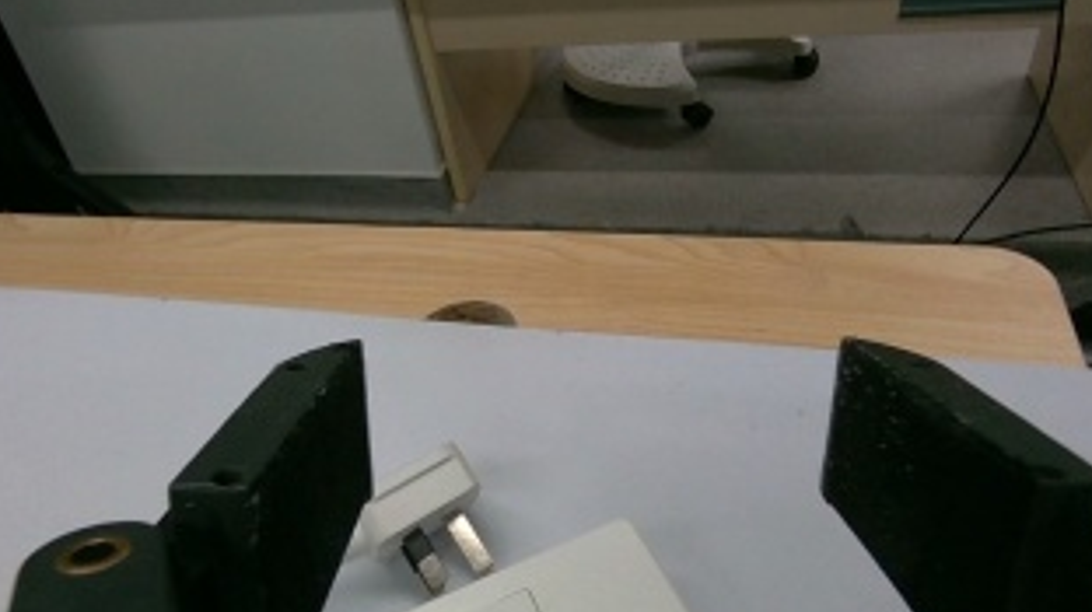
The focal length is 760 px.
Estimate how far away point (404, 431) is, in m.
0.286
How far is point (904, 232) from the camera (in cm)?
135.7
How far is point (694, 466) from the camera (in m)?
0.255
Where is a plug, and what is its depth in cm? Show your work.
Location: (414, 508)
Edge pixels: (374, 554), (462, 511)
Apparent size = √((462 − 374)² + (554 − 511)²) = 98 px
Actual size ≈ 2.8 cm
Depth = focal length × actual size ÷ apparent size = 760 × 2.8 ÷ 98 = 21.7 cm
